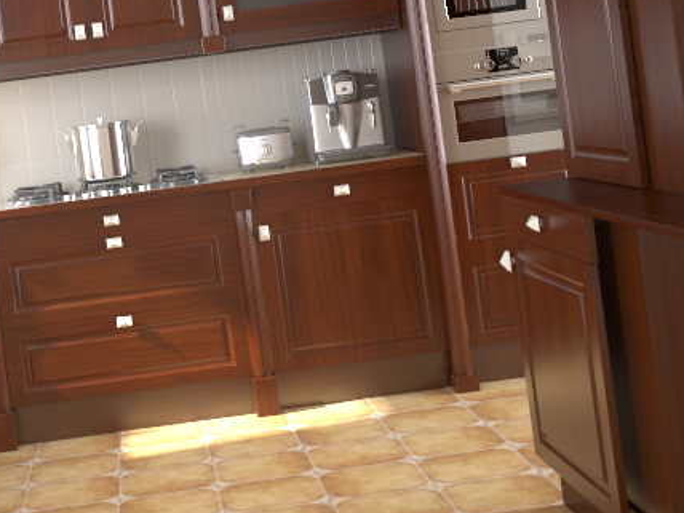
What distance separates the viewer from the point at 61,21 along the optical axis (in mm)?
4797

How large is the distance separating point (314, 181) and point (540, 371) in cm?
160

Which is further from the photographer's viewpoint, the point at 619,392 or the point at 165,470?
the point at 165,470

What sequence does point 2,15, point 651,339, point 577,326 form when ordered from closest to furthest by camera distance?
point 651,339 → point 577,326 → point 2,15

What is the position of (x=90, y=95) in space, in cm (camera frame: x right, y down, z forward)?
(-95, -61, 529)

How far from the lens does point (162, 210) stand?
4803 millimetres

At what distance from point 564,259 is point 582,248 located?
0.13 metres

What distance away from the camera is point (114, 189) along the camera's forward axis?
4.94 m

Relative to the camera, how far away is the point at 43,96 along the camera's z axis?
526cm

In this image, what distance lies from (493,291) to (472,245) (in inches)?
6.9

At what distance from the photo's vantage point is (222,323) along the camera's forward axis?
488 centimetres

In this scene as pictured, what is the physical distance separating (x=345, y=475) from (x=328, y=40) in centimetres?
194

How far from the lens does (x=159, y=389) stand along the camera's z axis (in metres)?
4.89

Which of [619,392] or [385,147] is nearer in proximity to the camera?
[619,392]

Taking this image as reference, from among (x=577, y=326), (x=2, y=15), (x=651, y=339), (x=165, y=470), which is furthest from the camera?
(x=2, y=15)

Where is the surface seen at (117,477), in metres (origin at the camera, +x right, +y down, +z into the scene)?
(-0.68, 0.66, 4.32)

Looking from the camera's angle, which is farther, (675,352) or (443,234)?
(443,234)

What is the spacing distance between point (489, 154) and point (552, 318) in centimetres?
174

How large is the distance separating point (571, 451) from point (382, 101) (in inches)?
94.4

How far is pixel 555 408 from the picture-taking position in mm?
3392

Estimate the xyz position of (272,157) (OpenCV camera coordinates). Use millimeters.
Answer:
(-248, -355, 5072)

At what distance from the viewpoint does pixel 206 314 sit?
487 centimetres

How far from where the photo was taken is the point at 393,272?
4946 millimetres
